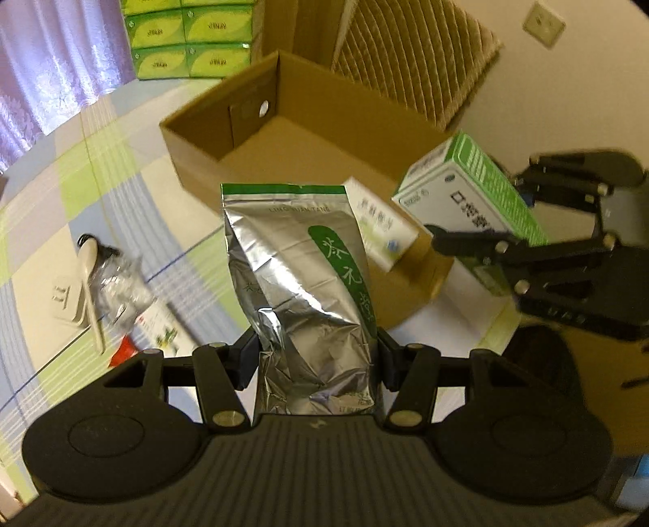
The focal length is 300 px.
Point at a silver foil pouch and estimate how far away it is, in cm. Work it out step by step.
Location: (300, 280)
Edge pixels: (241, 306), (369, 288)
Apparent span = sqrt((369 - 241)^2 + (306 - 288)^2) = 129 px
Physical span ≈ 5.8 cm
Depth = focal length * physical span / apparent span = 300 * 5.8 / 129 = 13.5 cm
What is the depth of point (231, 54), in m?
0.454
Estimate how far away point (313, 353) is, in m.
0.117
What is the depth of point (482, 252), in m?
0.155
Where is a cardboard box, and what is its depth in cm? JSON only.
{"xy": [203, 134], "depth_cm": 35.2}
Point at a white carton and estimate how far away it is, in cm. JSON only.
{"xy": [383, 227], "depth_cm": 39.7}
